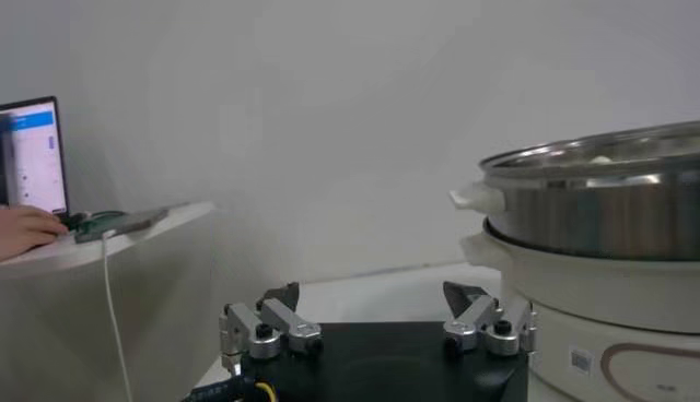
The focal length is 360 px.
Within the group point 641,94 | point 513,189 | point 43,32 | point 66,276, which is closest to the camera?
point 513,189

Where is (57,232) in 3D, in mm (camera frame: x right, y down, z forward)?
(-397, 37, 476)

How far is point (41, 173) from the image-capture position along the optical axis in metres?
0.69

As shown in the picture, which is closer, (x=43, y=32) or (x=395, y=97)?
(x=395, y=97)

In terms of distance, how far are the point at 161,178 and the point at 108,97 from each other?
20.0cm

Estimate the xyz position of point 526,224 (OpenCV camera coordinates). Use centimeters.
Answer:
(15.4, 1.8, 31.8)

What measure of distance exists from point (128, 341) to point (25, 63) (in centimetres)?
65.0

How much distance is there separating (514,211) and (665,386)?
16.4 cm

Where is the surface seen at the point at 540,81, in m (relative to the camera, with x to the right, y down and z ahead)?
(0.339, -0.222, 0.645)

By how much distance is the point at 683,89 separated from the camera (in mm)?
618

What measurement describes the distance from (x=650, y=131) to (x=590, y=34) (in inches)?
10.99

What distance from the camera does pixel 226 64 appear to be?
707mm

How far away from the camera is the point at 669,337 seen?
0.840 ft

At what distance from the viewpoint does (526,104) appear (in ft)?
2.15

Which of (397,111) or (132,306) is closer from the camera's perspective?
(397,111)

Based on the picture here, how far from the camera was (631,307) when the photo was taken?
0.871 feet

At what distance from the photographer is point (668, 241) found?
240 millimetres

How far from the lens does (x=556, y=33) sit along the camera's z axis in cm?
62.8

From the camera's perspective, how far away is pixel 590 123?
25.50 inches

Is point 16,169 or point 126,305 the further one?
point 126,305

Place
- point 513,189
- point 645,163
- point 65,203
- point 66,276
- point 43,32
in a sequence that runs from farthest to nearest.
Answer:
point 66,276, point 43,32, point 65,203, point 513,189, point 645,163

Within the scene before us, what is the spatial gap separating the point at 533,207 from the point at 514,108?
0.42m

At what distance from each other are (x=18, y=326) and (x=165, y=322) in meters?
0.40
